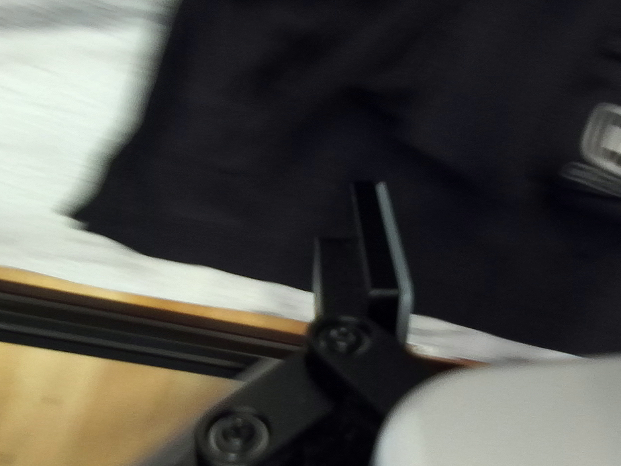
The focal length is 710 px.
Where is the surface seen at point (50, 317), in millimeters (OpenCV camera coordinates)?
(-118, 38, 318)

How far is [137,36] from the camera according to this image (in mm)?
246

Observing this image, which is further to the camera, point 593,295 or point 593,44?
point 593,295

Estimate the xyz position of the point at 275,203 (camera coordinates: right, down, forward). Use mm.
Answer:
(-15, -13, 298)

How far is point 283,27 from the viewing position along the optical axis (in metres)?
0.250

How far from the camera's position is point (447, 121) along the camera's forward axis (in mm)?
284

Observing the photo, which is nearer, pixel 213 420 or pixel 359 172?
pixel 213 420

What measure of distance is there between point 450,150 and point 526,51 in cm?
4.9

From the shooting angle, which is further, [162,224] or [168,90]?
[162,224]

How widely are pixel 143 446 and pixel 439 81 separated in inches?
10.85

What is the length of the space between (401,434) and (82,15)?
20.7 cm

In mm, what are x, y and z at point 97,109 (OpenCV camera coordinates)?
(-80, -47, 262)

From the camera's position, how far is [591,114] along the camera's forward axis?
0.275 m

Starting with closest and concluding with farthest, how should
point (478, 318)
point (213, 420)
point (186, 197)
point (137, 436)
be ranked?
1. point (213, 420)
2. point (186, 197)
3. point (478, 318)
4. point (137, 436)

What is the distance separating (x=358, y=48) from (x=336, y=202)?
0.072 metres

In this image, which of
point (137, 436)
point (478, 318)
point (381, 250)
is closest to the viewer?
point (381, 250)

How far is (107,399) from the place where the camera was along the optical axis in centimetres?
38.4

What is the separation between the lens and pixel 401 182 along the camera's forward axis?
0.303 metres

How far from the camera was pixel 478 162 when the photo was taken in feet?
0.970

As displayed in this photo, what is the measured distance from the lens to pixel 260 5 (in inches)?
9.59

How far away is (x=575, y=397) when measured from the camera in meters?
0.078

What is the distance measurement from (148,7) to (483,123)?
0.137 m

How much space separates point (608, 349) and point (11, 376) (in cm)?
31.5
